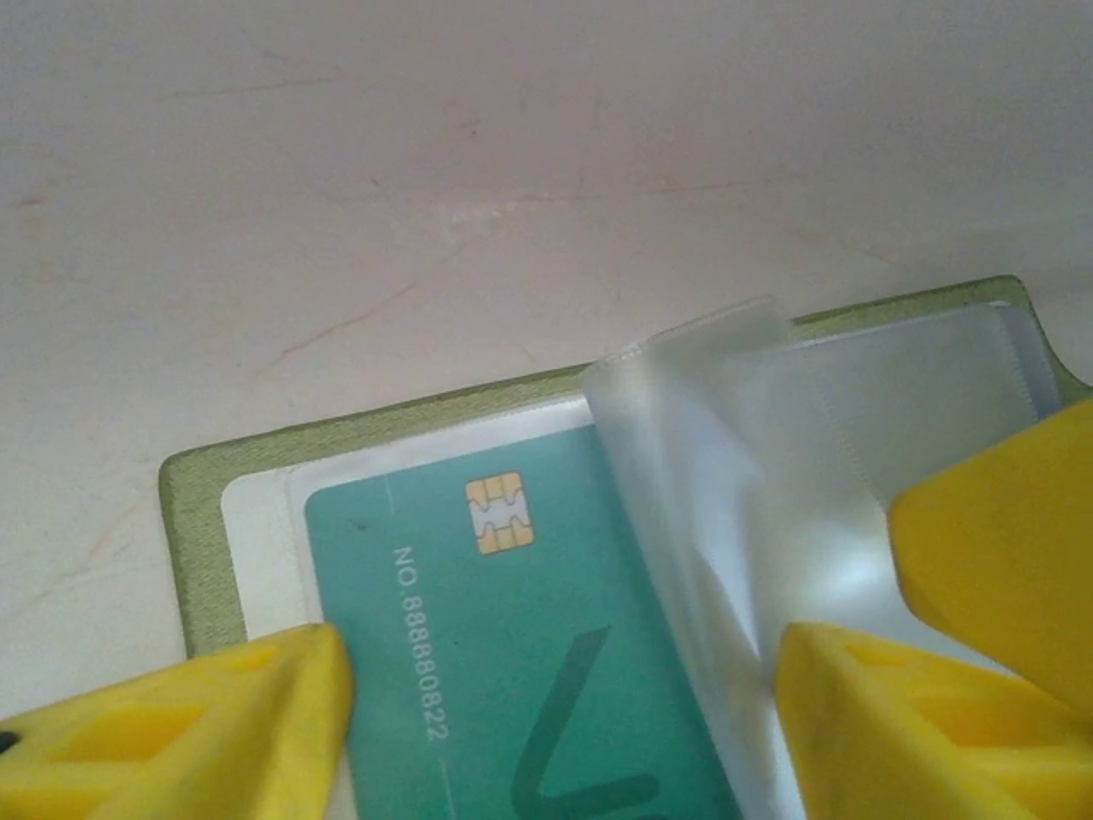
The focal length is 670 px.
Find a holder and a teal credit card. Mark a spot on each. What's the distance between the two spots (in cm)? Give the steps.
Holder: pixel (197, 530), depth ≈ 9.8 cm
Teal credit card: pixel (496, 624), depth ≈ 10.3 cm
Difference across the image ≈ 4.6 cm
Depth difference = 10.3 - 9.8 = 0.5 cm
Straight-line distance = √(difference across the image² + depth difference²) = √(4.6² + 0.5²) = 4.6 cm
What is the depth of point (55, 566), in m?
0.09
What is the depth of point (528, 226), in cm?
11.9
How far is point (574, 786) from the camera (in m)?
0.10
